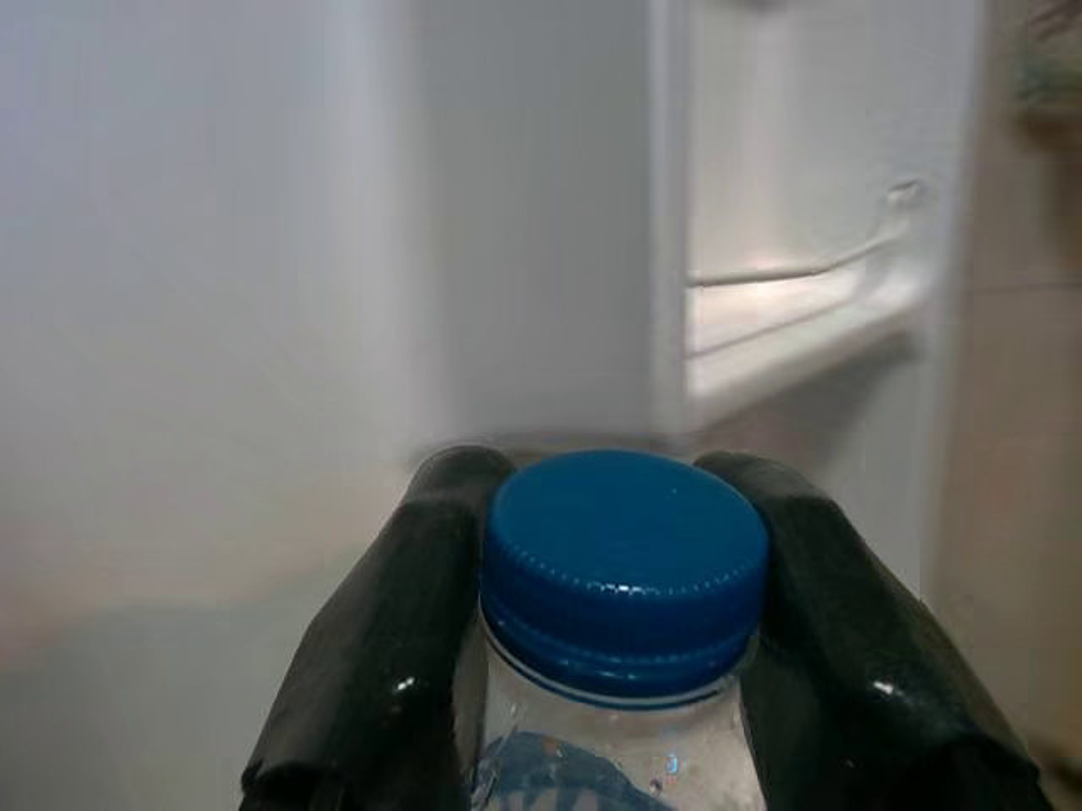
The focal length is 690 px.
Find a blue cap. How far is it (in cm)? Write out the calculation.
Position in the image: (622, 568)
Opposite edges: (483, 560), (762, 588)
Span in the image = √((762 - 483)² + (588 - 560)²) = 280 px
Physical span ≈ 2.7 cm
Distance from the camera = focal length × physical span / span in the image = 690 × 2.7 / 280 = 6.7 cm
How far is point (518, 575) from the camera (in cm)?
6.5
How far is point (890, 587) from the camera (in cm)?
6.5
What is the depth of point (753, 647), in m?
0.07
